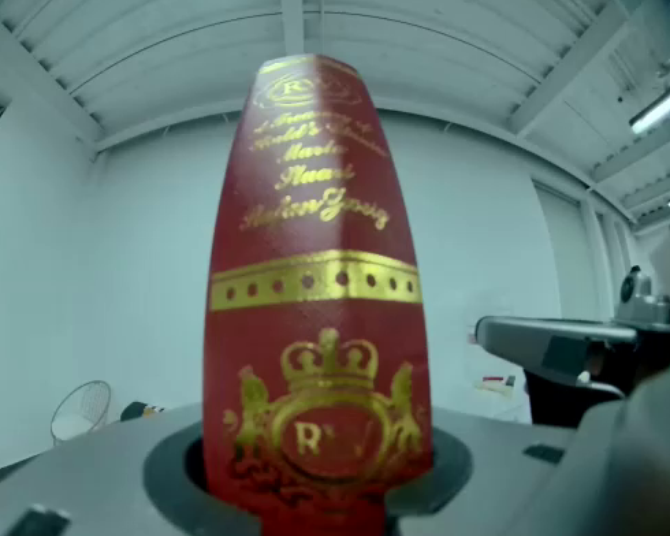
In the real scene, the surface at <335, 350> and the surface at <190, 311> are separated by 1172 millimetres, point to point.
The depth of the surface at <335, 350> is 53 millimetres.
From the lens, the surface at <181, 193> is about 1047 millimetres away.
